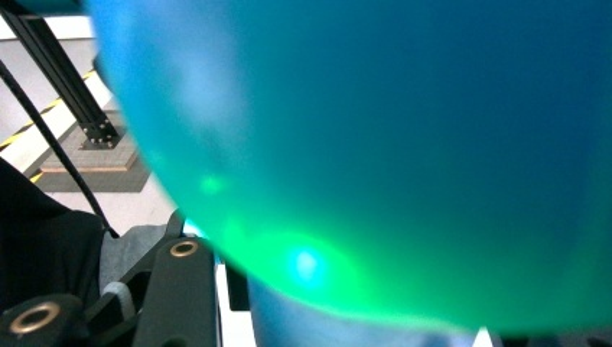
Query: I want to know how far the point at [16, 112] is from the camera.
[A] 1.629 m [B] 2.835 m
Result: [A]
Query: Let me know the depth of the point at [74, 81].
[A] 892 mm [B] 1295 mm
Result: [B]
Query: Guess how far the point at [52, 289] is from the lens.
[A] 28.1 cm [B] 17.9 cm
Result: [A]
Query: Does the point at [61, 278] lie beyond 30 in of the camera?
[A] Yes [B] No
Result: [B]
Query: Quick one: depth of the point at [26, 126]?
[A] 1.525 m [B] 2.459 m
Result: [A]
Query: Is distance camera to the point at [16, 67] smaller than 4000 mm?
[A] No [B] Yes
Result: [B]
